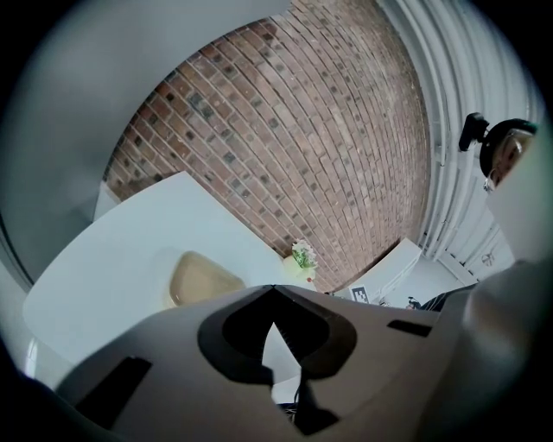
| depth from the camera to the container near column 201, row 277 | 21 cm |
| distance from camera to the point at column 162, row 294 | 15 cm |
